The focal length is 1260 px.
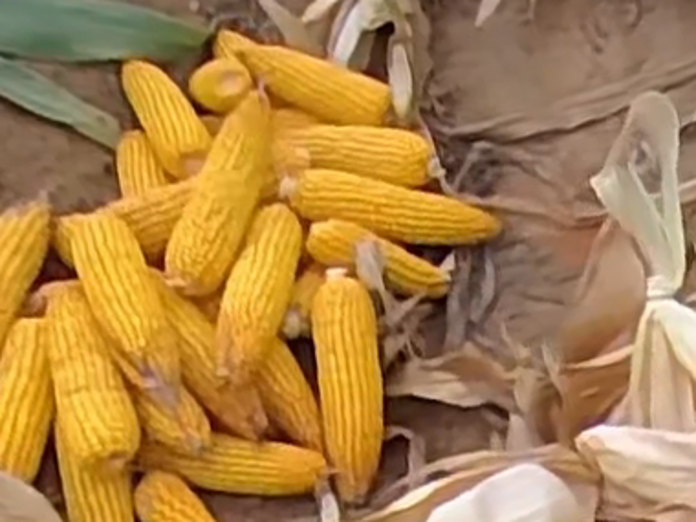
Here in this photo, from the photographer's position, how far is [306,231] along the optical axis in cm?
122.2

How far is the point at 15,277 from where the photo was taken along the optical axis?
1.21m

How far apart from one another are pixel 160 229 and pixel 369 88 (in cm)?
26.1

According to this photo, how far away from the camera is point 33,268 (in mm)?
1222

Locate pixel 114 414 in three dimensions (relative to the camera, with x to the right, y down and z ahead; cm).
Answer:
(-18.2, 12.5, 105.9)

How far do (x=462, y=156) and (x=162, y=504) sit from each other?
51.1 centimetres

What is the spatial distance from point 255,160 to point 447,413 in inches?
11.81

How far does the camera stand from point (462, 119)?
141.2 centimetres

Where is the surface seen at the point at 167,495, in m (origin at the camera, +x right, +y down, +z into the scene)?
(-0.145, 0.195, 1.082)

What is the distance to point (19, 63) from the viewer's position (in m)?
1.33

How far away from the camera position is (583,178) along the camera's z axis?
1321mm

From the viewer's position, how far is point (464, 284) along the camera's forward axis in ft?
4.12

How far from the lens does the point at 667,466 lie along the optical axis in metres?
0.72

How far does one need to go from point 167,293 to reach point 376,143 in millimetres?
255

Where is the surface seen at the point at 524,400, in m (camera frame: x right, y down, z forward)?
(0.135, 0.107, 0.960)

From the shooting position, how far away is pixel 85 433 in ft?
3.47
